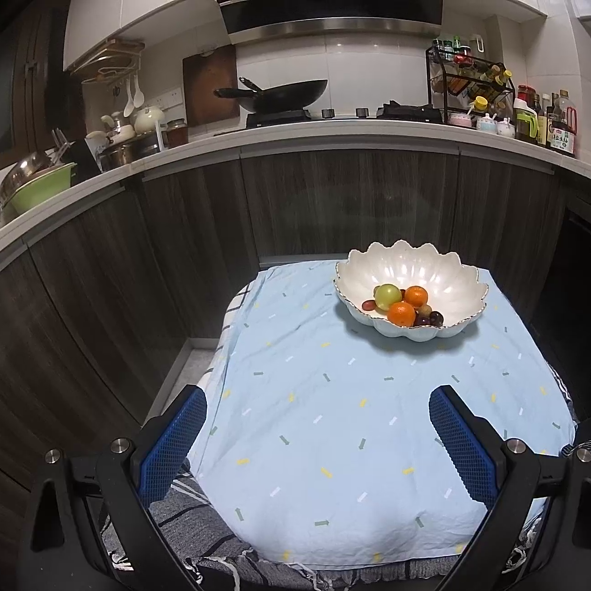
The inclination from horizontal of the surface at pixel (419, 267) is 46 deg.
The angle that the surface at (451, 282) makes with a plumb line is 41 deg.
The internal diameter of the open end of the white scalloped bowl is 26.9 cm.
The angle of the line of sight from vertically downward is 56 deg.
